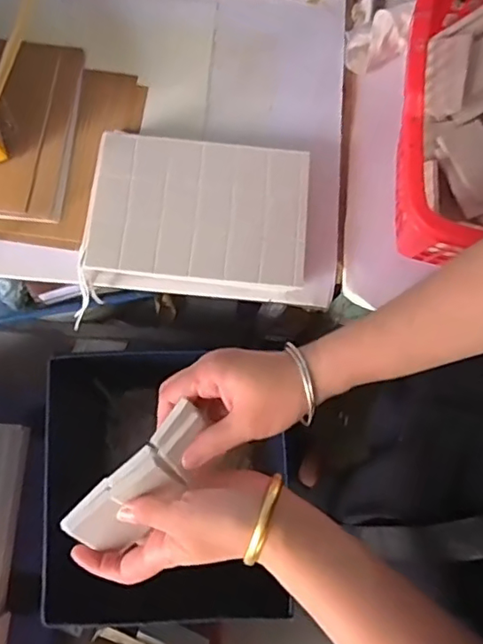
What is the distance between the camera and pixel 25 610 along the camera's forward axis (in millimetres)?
1082

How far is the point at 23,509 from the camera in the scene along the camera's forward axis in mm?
1119

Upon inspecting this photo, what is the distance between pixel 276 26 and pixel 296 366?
21.12 inches

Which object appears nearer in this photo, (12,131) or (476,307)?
(476,307)

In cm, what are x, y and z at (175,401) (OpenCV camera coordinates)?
(-4.8, 5.6, 40.7)

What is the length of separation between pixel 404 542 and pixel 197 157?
17.28 inches

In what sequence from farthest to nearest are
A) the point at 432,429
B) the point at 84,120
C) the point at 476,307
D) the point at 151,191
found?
the point at 84,120 → the point at 151,191 → the point at 432,429 → the point at 476,307

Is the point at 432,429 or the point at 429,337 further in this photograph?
the point at 432,429

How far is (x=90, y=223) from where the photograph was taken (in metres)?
0.604

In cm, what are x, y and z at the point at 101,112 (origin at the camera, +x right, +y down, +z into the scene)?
(-17.6, -26.4, 69.1)

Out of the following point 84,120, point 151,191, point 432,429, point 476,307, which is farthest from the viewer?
point 84,120

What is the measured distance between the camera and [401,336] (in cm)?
39.9

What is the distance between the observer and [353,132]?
0.749m

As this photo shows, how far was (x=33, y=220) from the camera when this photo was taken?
649 mm

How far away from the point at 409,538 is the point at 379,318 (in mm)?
167

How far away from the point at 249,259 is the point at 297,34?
33.2 cm

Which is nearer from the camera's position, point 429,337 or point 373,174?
point 429,337

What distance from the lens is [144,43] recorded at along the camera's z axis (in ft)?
2.334

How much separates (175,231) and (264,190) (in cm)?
11.2

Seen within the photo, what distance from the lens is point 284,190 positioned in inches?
25.26

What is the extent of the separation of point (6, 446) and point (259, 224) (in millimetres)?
745

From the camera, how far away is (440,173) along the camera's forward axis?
645 mm

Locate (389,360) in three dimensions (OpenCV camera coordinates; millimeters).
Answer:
(103, 26, 405)
